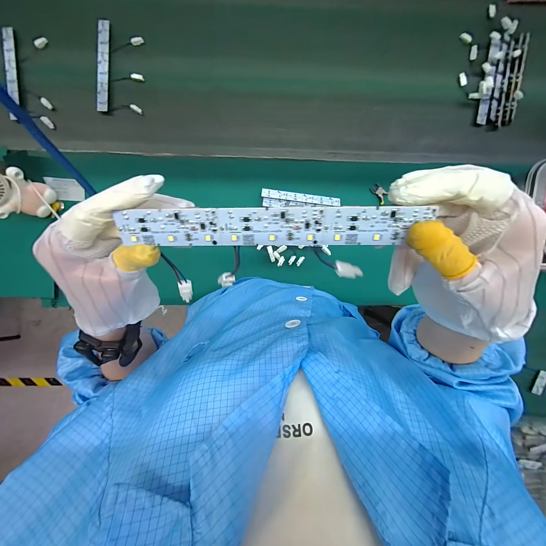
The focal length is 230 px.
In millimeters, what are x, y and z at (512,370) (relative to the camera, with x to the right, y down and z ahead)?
(266, 108, 258)

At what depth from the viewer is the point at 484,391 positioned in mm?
267

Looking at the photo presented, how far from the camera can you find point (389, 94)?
0.609 m

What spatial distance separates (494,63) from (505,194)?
74.7cm

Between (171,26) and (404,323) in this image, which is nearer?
(404,323)

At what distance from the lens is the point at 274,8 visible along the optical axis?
1.809 ft

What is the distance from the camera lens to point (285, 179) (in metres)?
0.565

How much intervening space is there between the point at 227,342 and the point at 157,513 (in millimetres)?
132

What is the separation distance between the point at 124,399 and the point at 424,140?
0.790m

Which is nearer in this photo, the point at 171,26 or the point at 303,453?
the point at 303,453

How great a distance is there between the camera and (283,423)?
18.1 cm

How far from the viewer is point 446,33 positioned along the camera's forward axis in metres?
0.562

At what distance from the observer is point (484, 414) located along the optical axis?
0.835 feet

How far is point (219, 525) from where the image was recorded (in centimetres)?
12.5

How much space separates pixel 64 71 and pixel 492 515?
970 millimetres

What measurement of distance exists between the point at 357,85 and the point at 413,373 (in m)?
0.703

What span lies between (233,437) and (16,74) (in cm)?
87.8

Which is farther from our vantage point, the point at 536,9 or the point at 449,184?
the point at 536,9

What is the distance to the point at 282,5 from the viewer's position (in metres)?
0.552

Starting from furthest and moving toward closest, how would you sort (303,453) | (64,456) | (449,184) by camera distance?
1. (64,456)
2. (303,453)
3. (449,184)

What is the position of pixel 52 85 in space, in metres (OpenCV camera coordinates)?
(-0.512, -0.435, 0.540)

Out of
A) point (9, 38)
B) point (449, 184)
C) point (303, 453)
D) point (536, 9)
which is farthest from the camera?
point (536, 9)

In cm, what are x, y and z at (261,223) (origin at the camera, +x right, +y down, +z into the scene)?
(-0.7, -3.0, 14.2)
